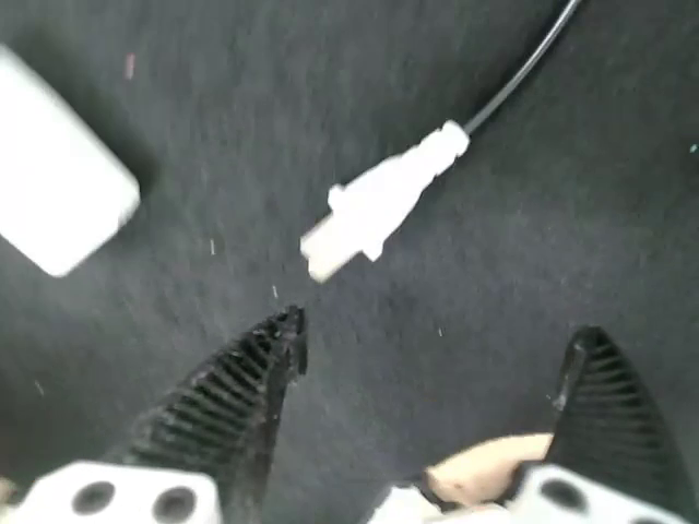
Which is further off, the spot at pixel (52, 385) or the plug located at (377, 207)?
The spot at pixel (52, 385)
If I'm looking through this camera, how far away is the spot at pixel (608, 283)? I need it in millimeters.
157 millimeters
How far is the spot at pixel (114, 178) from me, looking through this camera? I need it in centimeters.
13.7 centimeters
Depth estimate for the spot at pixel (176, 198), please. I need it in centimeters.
14.9 centimeters
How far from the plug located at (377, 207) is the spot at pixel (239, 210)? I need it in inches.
1.7 inches
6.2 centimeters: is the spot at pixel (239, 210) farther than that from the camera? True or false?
True
